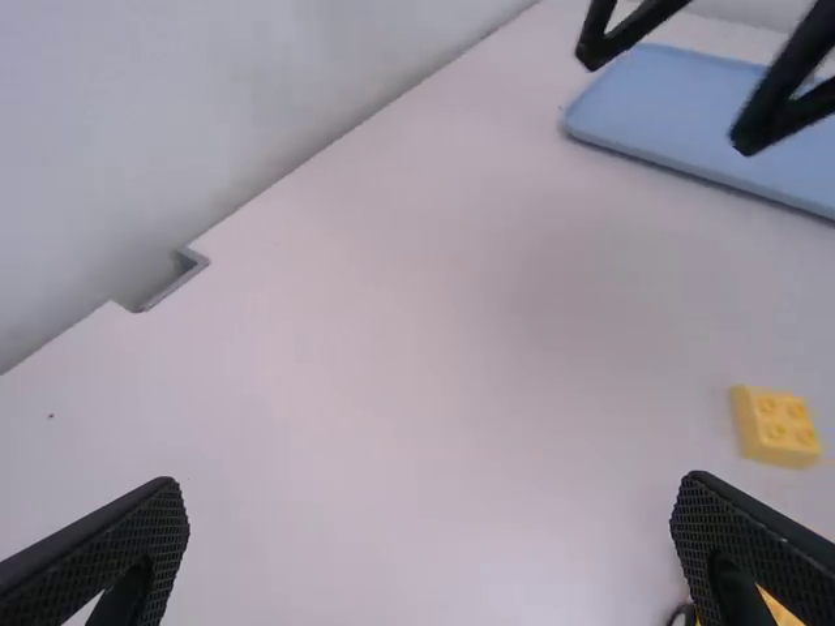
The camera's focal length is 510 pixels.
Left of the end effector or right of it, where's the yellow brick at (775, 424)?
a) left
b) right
b
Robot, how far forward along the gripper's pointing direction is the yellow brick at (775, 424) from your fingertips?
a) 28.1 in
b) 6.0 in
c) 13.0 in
b
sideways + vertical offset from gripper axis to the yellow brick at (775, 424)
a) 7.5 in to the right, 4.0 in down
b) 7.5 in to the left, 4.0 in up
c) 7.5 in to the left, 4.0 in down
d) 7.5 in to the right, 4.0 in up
a
